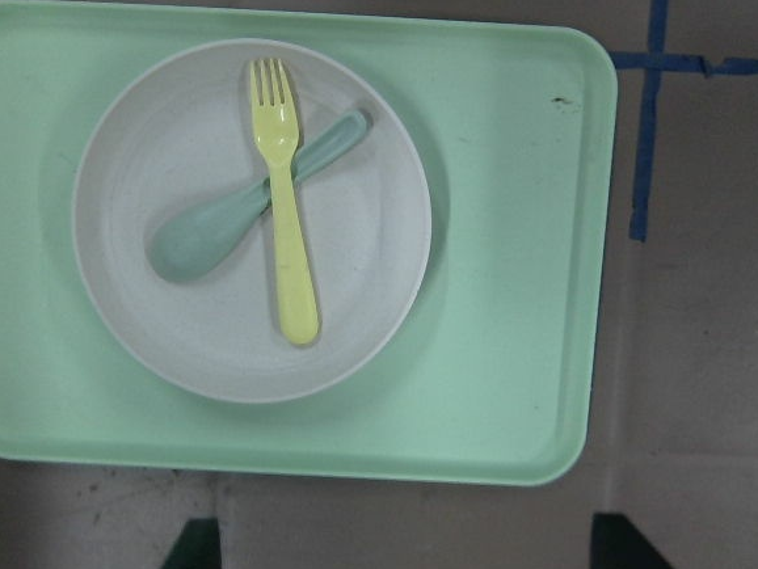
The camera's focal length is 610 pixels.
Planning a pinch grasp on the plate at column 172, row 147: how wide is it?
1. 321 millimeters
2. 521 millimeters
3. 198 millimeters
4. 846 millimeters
3

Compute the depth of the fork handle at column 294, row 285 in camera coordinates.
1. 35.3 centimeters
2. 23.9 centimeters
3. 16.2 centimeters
1

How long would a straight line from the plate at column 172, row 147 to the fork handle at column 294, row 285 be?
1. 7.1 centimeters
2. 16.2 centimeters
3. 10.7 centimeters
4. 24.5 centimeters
3

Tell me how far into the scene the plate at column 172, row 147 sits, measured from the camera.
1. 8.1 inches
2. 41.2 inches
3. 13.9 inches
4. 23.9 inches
3

